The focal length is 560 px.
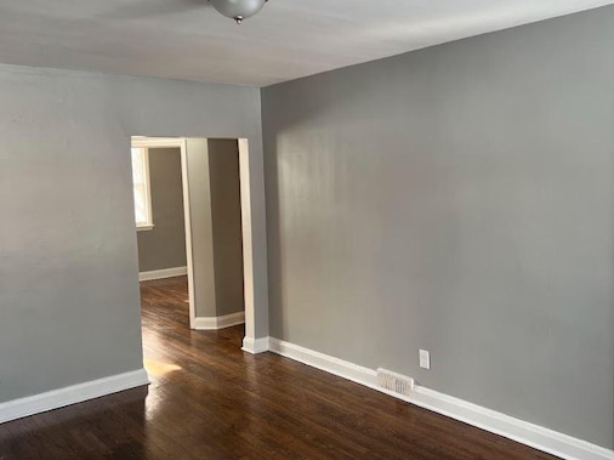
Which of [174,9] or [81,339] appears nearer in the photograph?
[174,9]

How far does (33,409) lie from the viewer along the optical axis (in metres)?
4.00

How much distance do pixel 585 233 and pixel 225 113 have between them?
10.1ft

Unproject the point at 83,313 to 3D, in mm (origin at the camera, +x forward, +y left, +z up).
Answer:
(4206, 1653, -620)

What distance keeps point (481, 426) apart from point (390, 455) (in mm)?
673

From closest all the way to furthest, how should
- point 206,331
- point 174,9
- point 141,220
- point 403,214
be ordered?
point 174,9 → point 403,214 → point 206,331 → point 141,220

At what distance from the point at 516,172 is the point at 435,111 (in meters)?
0.71

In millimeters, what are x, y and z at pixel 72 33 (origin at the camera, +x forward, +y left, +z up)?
(3028, 1248, 1047)

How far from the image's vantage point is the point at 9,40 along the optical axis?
3.17 metres

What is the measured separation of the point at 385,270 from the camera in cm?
403

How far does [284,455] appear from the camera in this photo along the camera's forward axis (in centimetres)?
325

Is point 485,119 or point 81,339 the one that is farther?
point 81,339

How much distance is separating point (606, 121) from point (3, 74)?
12.2 ft

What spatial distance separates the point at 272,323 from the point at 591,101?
11.0 ft

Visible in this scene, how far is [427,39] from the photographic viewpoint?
3356 millimetres

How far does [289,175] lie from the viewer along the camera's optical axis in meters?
4.83

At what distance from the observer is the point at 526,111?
3.10m

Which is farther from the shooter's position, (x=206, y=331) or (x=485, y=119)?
(x=206, y=331)

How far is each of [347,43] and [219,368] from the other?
2867 mm

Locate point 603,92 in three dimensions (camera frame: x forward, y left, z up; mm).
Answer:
(2758, -1497, 692)

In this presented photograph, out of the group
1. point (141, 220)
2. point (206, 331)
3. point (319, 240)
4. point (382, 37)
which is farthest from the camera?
point (141, 220)

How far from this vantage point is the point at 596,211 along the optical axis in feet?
9.30

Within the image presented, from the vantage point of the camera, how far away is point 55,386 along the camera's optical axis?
4.10 metres
